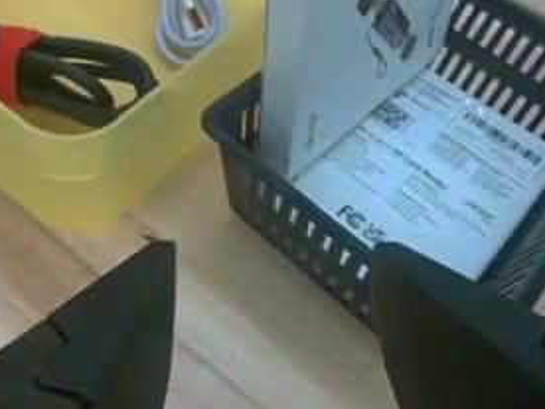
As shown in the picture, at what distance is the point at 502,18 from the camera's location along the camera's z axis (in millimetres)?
283

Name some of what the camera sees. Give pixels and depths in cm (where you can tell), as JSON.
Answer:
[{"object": "white box", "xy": [372, 14], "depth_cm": 22.1}, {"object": "black-and-red cable", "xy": [18, 62]}, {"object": "white cable", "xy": [176, 0]}]

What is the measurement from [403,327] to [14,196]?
0.587ft

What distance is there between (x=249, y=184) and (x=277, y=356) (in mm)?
60

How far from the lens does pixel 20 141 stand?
0.18 m

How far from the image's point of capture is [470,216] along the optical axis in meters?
0.25

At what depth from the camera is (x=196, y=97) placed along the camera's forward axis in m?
0.22

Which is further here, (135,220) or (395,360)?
(135,220)

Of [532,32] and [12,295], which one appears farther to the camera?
[532,32]

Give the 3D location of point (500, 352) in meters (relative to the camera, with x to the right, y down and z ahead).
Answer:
(0.024, 0.016, 0.071)

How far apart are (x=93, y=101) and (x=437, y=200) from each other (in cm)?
13.8

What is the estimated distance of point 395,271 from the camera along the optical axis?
0.10 meters

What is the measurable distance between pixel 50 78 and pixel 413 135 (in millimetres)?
150

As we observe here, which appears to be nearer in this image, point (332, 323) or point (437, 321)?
point (437, 321)

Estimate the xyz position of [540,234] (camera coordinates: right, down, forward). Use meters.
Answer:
(0.092, 0.010, 0.232)

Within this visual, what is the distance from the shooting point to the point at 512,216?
0.841ft

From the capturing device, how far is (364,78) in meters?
0.24

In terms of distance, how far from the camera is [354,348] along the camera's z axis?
234 mm
